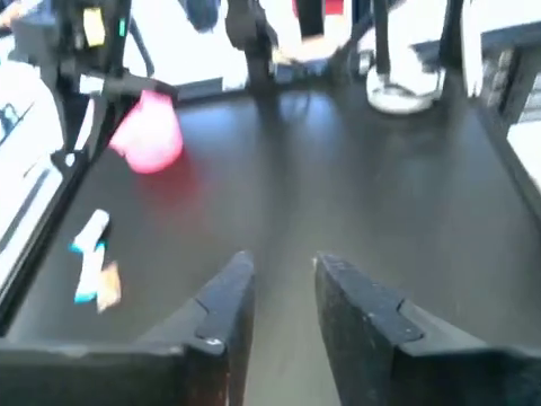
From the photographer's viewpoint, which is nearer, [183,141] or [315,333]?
[315,333]

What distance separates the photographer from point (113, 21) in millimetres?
337

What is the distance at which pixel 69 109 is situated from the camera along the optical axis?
0.367 meters

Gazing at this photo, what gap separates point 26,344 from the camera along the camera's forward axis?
3.4cm

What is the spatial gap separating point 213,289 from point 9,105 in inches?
136.31

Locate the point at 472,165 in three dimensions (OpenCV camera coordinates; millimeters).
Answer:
(278, -52, 529)

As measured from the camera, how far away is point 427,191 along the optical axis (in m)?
0.513

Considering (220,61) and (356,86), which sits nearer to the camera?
(356,86)

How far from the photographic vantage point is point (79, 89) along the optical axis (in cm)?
36.9

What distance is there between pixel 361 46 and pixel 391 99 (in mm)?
149

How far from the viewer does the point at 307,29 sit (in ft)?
3.342

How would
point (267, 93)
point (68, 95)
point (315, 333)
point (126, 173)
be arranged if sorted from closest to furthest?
point (68, 95) < point (315, 333) < point (126, 173) < point (267, 93)

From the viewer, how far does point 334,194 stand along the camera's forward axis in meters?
0.538

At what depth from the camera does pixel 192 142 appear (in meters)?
0.684

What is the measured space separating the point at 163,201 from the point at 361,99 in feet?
1.285

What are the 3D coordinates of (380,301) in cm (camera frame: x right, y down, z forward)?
(2.1, 1.9, 7.4)

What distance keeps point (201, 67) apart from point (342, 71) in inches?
13.02

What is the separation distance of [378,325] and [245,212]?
48.4cm

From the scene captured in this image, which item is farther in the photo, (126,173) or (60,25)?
(126,173)

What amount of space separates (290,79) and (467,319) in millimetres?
534

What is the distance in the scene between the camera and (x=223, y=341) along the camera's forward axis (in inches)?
2.26

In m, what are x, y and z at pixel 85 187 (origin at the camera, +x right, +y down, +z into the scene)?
(-0.350, -0.029, 0.659)

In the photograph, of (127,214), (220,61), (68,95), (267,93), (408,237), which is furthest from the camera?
(220,61)
